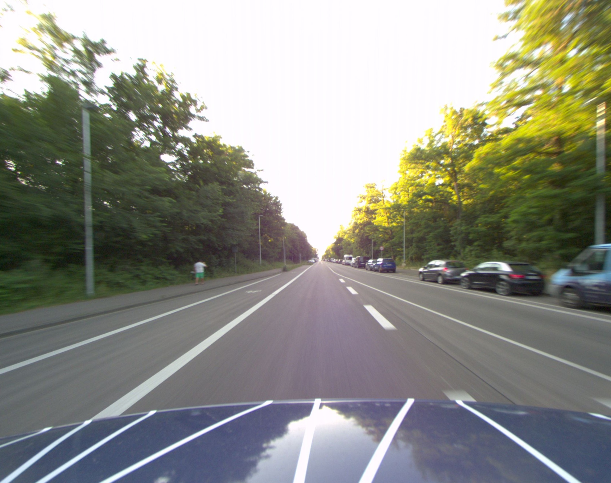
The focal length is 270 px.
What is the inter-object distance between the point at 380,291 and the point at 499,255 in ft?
40.6

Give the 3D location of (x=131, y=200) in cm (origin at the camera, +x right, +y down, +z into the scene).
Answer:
(-887, -205, 1478)

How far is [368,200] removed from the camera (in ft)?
221

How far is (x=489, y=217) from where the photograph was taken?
916 inches

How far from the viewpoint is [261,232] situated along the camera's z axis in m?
51.1

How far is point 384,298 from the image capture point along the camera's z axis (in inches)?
433

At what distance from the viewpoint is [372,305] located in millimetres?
9338

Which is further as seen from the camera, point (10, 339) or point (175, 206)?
point (175, 206)

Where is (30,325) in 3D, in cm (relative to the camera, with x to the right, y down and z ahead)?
(-782, 242, 808)

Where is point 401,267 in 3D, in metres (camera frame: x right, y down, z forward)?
(14.26, 3.90, 39.56)

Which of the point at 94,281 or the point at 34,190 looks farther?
the point at 94,281

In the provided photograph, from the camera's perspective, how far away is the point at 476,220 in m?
25.1

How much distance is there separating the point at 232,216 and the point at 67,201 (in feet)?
42.2

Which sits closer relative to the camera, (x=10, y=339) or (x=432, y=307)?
(x=10, y=339)

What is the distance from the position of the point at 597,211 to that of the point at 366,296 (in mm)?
14257

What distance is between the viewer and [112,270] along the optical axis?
16066mm

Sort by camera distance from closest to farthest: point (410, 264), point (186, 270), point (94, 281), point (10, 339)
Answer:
point (10, 339) < point (94, 281) < point (186, 270) < point (410, 264)

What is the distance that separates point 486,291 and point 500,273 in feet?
8.04

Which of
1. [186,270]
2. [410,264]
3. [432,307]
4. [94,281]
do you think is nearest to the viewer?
[432,307]

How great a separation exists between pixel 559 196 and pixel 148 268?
2276 cm

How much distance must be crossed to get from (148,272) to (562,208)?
24370 mm

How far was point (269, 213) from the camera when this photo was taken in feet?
170

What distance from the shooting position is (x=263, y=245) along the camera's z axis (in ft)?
168
